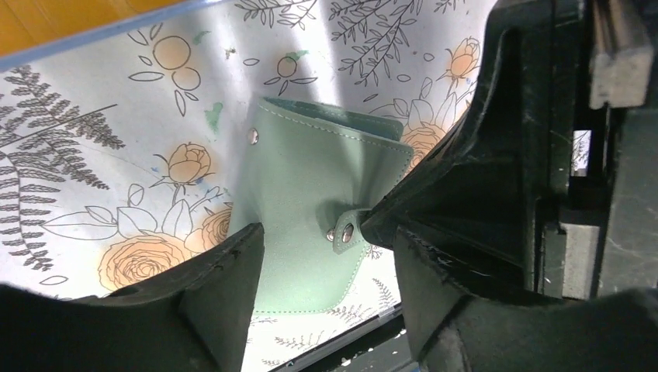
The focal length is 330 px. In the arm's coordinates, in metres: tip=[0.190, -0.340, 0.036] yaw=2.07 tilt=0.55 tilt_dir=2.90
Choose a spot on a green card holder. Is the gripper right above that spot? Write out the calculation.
Green card holder: at (327, 156)
Where the gripper would land: (314, 214)
Error right in the image ~ 0.007 m
Error up in the image ~ 0.029 m
Image right, in the arm's axes = (cos(yaw), sin(yaw)) = (cos(2.07), sin(2.07)) = (-0.479, 0.878)
Image up, in the arm's axes = (-sin(yaw), cos(yaw)) = (-0.878, -0.479)
Move = error right * image right + error up * image up = 0.007 * (-0.479, 0.878) + 0.029 * (-0.878, -0.479) = (-0.029, -0.008) m
Goal = tip + move = (0.190, -0.340) + (-0.029, -0.008) = (0.161, -0.348) m
Length of the move = sqrt((-0.029)**2 + (-0.008)**2) = 0.030 m
Lined up (within 0.02 m)? 0.030 >= 0.02, so no
